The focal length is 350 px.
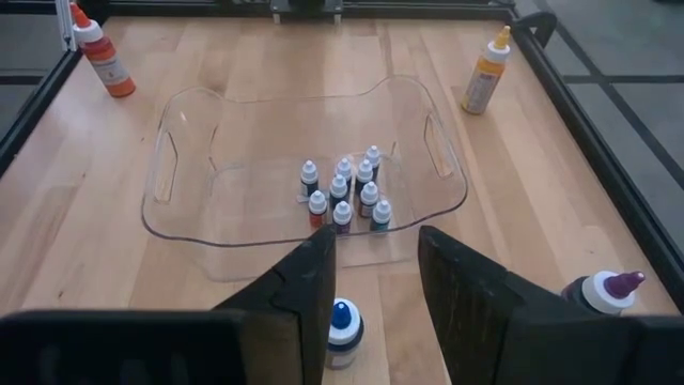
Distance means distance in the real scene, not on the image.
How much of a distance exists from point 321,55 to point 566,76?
217.6 centimetres

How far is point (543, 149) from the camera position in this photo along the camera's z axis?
462 mm

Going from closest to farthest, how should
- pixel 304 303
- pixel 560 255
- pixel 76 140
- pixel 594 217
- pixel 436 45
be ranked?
pixel 304 303 → pixel 560 255 → pixel 594 217 → pixel 76 140 → pixel 436 45

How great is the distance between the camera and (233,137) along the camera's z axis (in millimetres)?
450

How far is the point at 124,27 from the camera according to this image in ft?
1.961

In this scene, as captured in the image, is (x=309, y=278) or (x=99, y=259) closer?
(x=309, y=278)

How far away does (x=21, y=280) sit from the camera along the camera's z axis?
0.325m

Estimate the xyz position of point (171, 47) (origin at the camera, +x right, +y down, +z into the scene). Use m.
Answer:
(-0.280, -0.239, 0.566)

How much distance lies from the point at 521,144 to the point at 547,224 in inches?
4.89

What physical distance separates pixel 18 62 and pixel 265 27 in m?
2.164

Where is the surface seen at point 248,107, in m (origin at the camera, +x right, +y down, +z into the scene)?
(-0.131, -0.120, 0.486)

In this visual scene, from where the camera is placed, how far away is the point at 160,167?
0.985 feet

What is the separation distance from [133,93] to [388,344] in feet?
1.567

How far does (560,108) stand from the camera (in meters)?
0.506

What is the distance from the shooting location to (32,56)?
1.959m

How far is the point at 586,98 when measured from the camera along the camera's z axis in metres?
2.010

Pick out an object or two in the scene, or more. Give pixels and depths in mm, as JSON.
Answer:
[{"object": "tray", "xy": [183, 139], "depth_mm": 376}]

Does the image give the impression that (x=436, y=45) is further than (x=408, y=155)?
Yes
